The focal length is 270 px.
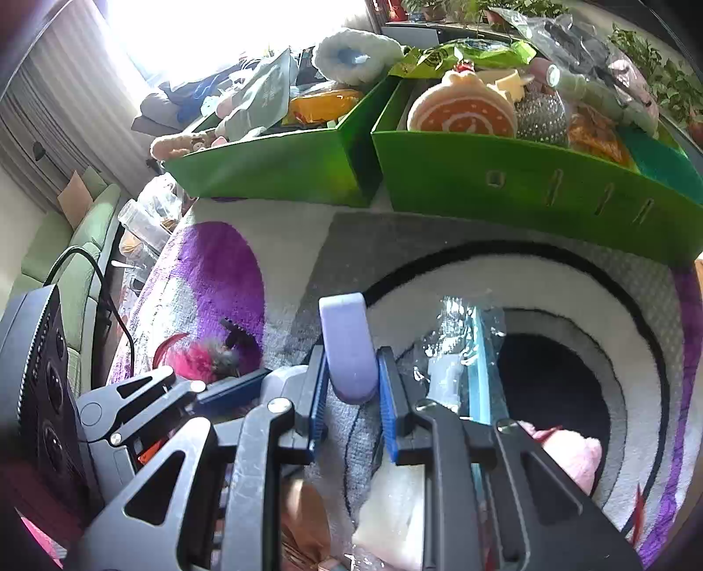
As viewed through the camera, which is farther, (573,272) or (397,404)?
(573,272)

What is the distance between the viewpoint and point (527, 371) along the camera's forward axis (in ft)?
0.378

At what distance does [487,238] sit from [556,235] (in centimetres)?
5.3

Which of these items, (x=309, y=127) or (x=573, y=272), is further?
(x=309, y=127)

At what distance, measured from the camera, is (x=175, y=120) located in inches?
43.02

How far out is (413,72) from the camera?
15.9 cm

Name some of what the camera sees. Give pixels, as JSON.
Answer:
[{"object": "clear-wrapped blue packet", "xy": [475, 352]}, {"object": "pink plush", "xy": [571, 457]}]

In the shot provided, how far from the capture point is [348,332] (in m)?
0.112

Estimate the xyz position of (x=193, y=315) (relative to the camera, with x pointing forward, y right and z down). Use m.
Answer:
(0.200, -0.136, 0.025)

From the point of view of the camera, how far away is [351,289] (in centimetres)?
16.9

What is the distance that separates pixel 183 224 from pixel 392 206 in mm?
255

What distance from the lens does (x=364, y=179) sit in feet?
0.585

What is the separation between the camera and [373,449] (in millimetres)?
118

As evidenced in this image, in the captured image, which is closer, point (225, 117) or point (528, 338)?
point (528, 338)

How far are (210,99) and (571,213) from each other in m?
1.508

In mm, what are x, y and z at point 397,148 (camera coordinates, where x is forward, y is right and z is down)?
(137, 25, -77)

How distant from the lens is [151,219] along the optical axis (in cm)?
52.9

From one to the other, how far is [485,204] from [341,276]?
105 millimetres
